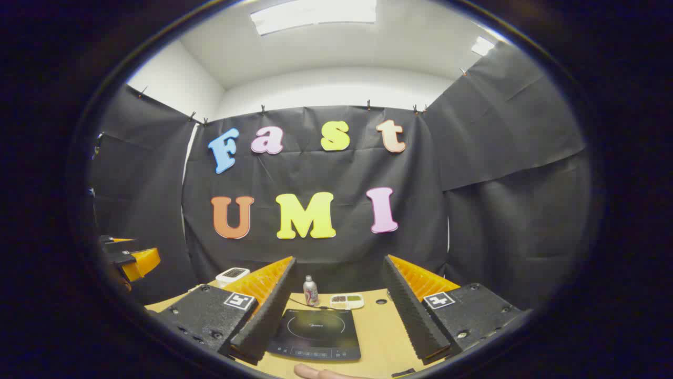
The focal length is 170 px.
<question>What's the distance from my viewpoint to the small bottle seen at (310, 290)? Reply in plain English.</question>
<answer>66.0 cm or so.</answer>
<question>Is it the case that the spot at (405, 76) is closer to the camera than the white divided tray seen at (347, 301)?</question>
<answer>nope</answer>
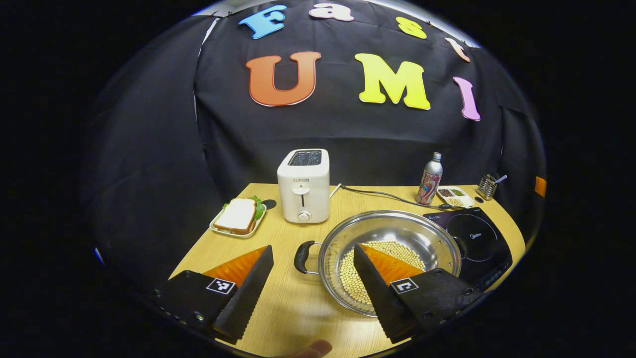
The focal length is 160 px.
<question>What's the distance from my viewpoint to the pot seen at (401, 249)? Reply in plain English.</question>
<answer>27.7 cm or so.</answer>
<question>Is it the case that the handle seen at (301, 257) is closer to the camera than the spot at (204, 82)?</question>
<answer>yep</answer>
